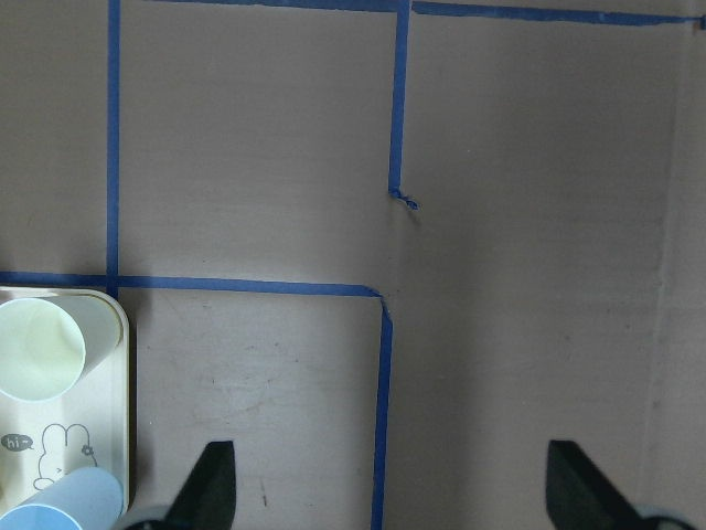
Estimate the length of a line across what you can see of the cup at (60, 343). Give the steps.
Actual size ~ 7.4 cm
Endpoints: (60, 296), (60, 395)
Size in the image = 395 - 296 = 99 px
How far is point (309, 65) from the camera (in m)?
0.43
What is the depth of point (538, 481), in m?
0.46
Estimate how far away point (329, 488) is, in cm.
46.3
